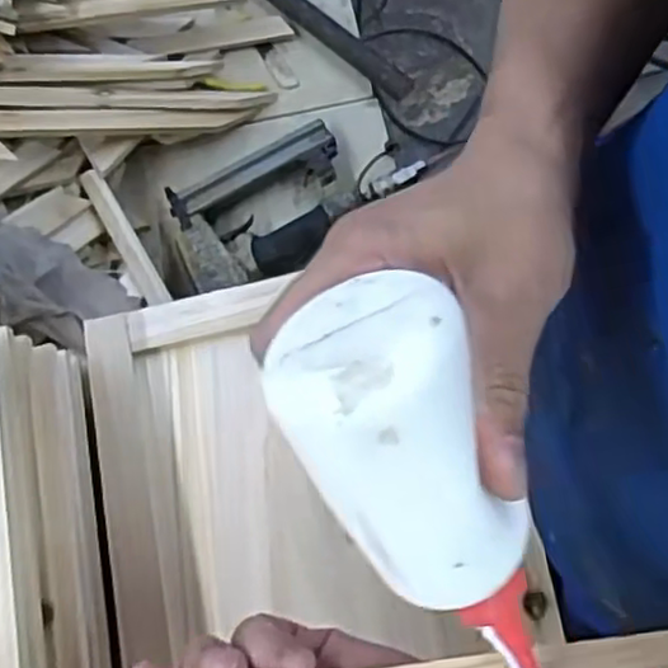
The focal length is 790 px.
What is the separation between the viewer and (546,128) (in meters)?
0.30

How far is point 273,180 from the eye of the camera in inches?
30.20

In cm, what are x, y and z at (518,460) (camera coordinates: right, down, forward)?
(5.5, 3.5, 24.3)

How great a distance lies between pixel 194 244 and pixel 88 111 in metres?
0.17

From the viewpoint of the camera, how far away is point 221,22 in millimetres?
824

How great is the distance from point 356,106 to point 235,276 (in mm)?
228

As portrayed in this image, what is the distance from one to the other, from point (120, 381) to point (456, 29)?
1.30 meters

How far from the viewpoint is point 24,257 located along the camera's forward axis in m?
0.70

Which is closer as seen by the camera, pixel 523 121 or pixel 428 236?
pixel 428 236

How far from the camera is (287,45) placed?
2.724ft

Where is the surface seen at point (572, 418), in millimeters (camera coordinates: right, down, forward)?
(108, 35, 369)

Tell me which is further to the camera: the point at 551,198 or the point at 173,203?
the point at 173,203

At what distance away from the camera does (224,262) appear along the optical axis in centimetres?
72.8

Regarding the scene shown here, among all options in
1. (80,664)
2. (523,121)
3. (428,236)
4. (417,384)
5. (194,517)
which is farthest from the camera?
(194,517)

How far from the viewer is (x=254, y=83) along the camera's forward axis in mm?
813

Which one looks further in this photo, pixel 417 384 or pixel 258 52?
pixel 258 52

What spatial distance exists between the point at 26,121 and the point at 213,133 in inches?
6.92

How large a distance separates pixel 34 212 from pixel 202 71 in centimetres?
20.8

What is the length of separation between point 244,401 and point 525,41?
1.029 ft

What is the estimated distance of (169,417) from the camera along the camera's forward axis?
535 mm

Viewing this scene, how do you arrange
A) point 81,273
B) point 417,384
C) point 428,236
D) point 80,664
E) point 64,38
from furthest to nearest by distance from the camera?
point 64,38 → point 81,273 → point 80,664 → point 428,236 → point 417,384

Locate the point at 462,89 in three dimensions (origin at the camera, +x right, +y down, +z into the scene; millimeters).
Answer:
(259, -496, 1525)

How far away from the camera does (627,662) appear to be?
32.4 cm
